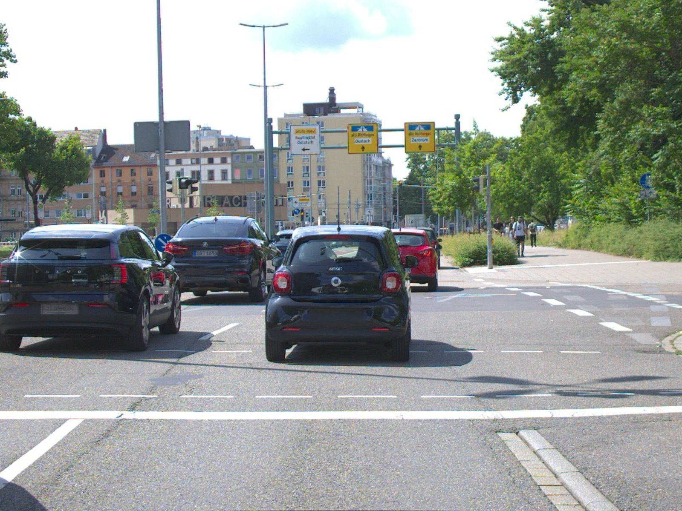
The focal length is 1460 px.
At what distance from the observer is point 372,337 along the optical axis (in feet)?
52.0

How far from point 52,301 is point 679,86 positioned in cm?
3722

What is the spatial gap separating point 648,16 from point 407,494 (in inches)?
1782

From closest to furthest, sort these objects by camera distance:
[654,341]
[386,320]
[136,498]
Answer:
1. [136,498]
2. [386,320]
3. [654,341]

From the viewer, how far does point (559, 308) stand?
83.8 feet

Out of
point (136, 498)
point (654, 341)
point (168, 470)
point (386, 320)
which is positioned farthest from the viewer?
point (654, 341)

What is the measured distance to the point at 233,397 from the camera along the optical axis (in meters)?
13.1

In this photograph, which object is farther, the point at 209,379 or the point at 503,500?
the point at 209,379

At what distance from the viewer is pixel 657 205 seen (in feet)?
190

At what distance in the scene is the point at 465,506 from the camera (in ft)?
26.8

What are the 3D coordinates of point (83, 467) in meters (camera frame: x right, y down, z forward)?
(-1.63, 1.33, 9.23)

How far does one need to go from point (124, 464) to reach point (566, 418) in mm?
3940

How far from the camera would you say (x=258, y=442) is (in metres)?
10.5

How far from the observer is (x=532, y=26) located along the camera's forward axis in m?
72.7

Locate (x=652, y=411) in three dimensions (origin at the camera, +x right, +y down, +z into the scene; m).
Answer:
(2.53, 1.27, 11.89)

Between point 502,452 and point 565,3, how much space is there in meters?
69.4

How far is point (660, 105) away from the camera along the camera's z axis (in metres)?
49.2

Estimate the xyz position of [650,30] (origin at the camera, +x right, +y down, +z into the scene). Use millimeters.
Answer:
(10822, -7833, 51136)

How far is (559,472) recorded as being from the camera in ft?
30.6

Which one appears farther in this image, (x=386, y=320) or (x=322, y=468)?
(x=386, y=320)

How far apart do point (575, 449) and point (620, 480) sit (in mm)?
1419

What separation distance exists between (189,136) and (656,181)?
1888cm
